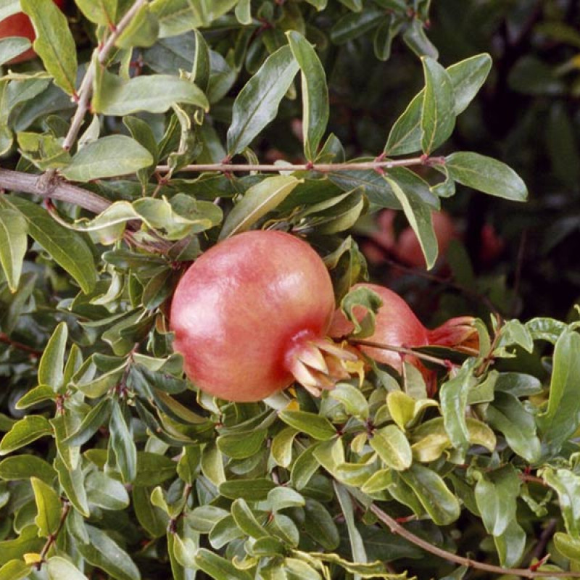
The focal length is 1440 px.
Question: What's the biggest dimension of the green leaf at (x=311, y=93)?
A) 37 millimetres
B) 68 millimetres
Answer: B)

Question: What gripper opening do I need for the pomegranate calyx at (x=322, y=365)?
A) 47 millimetres
B) 28 millimetres
C) 79 millimetres
Answer: B)

Question: I'm wondering whether the pomegranate at (x=257, y=317) is less wide than 140 millimetres.
A) Yes
B) No
Answer: A)

Question: Can you estimate how wide the branch at (x=312, y=166) actually is in mm?
Answer: 3 millimetres.

Question: Range to the pomegranate calyx at (x=322, y=365)?
A) 1501 millimetres
B) 698 millimetres
C) 3231 millimetres
D) 324 millimetres
Answer: B)

Question: Say how far the branch at (x=312, y=166) is from the pomegranate calyx at (x=322, y=365).
A) 355 millimetres
B) 598 millimetres
C) 211 millimetres
D) 125 millimetres
Answer: D)

